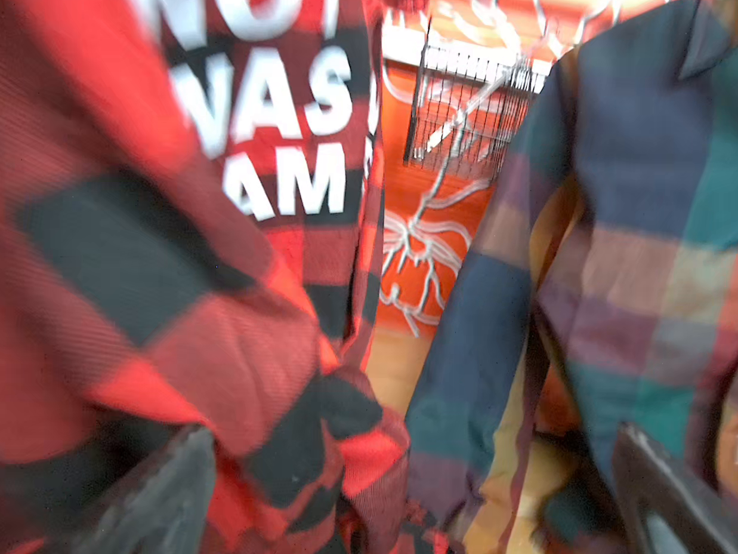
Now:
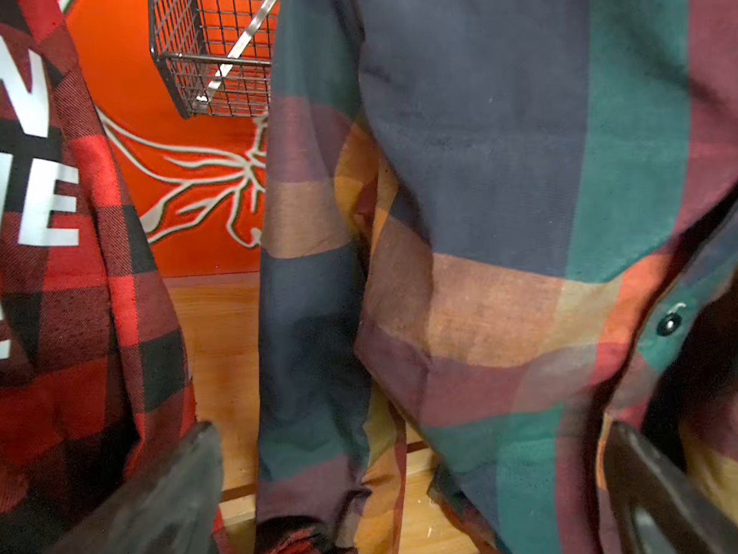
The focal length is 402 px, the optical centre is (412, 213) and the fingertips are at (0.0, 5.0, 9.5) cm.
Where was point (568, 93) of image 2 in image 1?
[696, 142]
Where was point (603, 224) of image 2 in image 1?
[711, 215]
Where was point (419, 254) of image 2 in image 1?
[584, 230]
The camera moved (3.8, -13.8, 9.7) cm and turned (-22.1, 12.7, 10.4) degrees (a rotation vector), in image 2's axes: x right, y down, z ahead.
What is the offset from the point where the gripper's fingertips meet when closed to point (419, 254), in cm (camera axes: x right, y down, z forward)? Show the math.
In image 1: (584, 230)
Lens distortion: small
Corrected for the turn = (584, 230) rotated by (22.1, -12.7, -10.4) degrees = (480, 49)
Shift in y = 49 - 254 = -205 px
Pixels from centre = 49 - 213 = -164 px
Depth = (focal length * move down - pixels from centre * move ahead) / shift = (402 * (-13.8) - (-164) * 9.7) / (-205) = (-5547.6 - (-1590.8)) / (-205) = -3956.8 / (-205) = 19.3 cm
Right of the camera ≈ 0.3 cm
Down from the camera ≈ 1.8 cm
Offset = (right, down, depth) - fingertips = (0.3, 1.8, 19.3) - (0.0, 5.0, 9.5) = (0.3, -3.2, 9.8) cm
Would closing now pinch that exact spot? no
